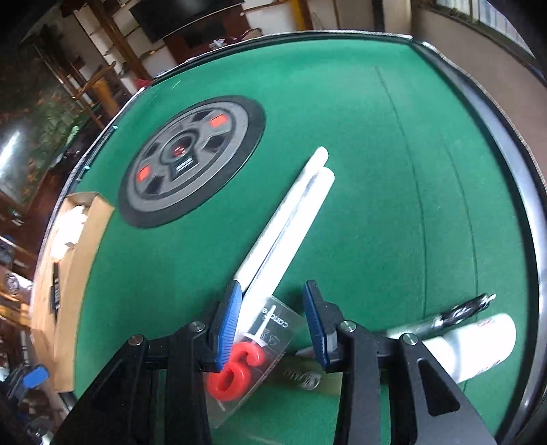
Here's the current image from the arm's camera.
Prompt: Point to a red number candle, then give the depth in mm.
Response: (239, 373), 100 mm

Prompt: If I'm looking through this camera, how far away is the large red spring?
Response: large red spring not visible

